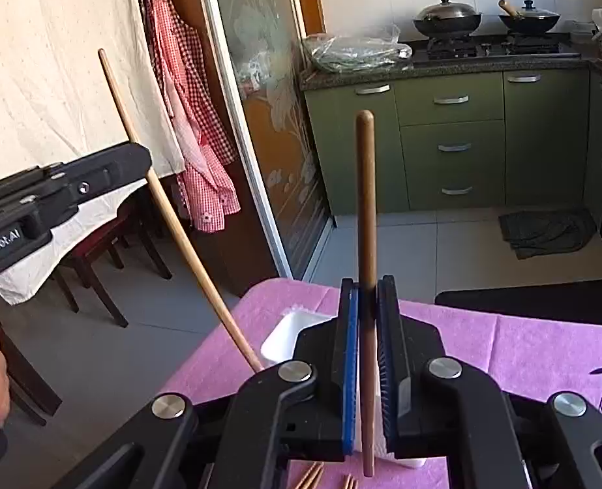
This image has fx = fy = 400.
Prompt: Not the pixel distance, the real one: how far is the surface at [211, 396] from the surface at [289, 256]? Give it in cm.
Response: 111

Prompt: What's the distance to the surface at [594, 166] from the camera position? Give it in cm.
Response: 137

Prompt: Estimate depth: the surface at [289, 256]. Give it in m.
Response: 1.60

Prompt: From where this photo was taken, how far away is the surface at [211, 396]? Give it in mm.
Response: 503

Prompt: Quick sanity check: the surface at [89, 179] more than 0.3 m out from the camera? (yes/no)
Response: No

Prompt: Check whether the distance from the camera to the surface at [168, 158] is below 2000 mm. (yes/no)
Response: Yes

